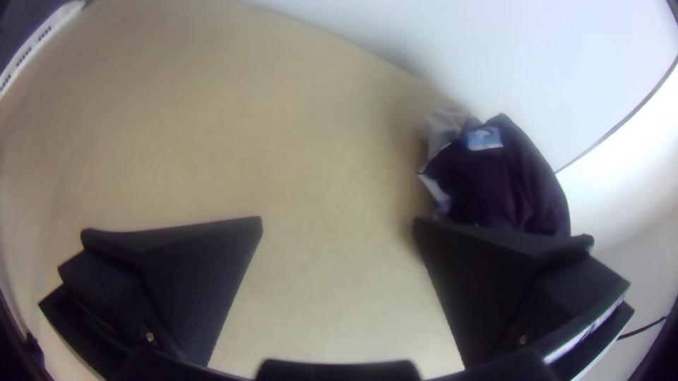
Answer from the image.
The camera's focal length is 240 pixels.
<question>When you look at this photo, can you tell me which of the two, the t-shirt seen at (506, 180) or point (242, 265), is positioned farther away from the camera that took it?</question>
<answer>the t-shirt seen at (506, 180)</answer>
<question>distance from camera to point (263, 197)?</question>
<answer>Estimated at 234 mm.</answer>
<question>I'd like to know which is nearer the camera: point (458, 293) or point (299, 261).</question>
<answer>Point (458, 293), I think.</answer>
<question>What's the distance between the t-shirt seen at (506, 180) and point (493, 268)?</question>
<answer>Roughly 216 mm in a straight line.</answer>
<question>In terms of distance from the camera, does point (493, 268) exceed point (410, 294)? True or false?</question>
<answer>False</answer>
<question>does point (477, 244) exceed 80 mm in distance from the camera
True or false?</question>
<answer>False</answer>
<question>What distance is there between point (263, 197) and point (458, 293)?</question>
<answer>Estimated: 205 mm.</answer>
